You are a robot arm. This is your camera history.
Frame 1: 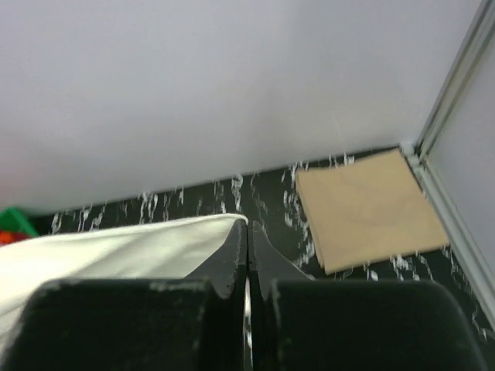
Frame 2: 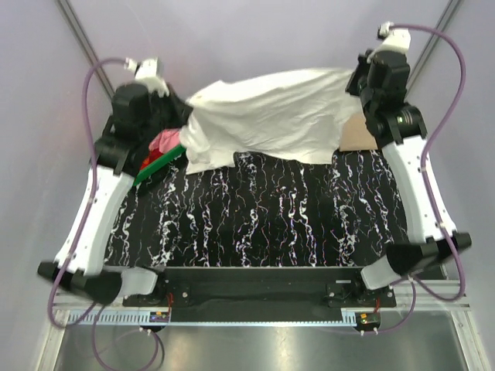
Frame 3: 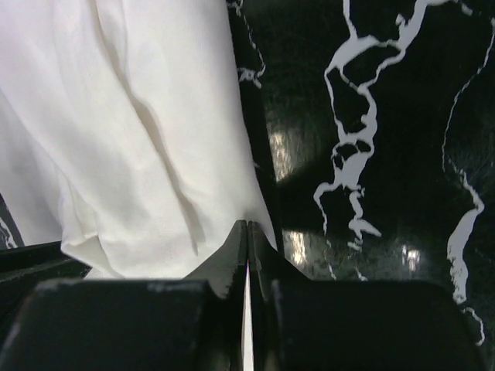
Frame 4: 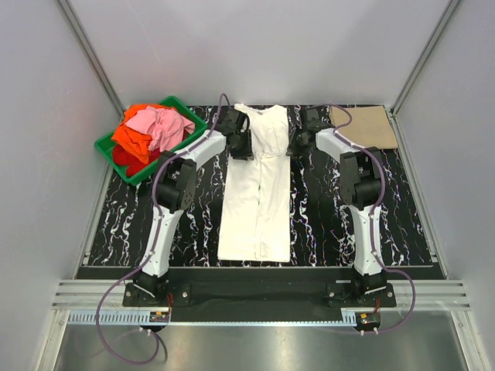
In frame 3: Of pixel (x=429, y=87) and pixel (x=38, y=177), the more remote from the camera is pixel (x=38, y=177).
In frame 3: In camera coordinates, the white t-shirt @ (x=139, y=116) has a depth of 14.1 cm.
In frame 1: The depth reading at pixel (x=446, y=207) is 60.0 cm.
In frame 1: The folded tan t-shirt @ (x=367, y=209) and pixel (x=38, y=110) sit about 59.5 cm from each other.
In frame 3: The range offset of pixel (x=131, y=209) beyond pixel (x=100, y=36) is 2.3 cm.
